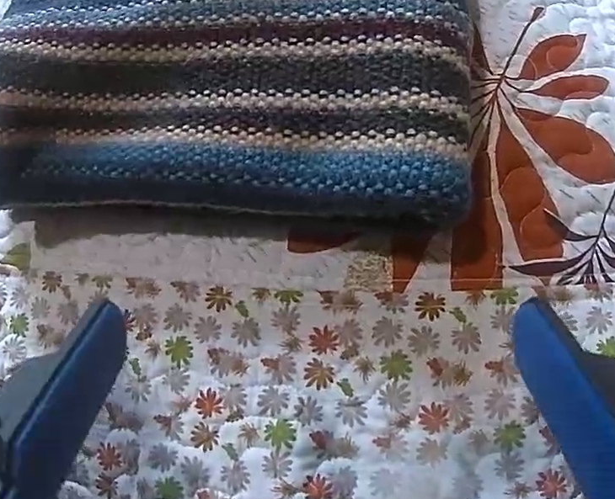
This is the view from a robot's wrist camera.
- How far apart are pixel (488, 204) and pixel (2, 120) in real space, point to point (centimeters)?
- 24.5cm
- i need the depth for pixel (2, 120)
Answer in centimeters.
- 22.2cm
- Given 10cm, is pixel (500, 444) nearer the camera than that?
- no
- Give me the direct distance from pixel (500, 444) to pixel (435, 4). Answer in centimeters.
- 19.6cm
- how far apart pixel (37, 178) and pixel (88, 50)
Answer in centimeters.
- 6.9cm
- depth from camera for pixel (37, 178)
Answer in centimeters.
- 23.3cm
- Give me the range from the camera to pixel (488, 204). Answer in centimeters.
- 23.7cm
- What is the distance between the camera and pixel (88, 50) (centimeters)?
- 22.2cm
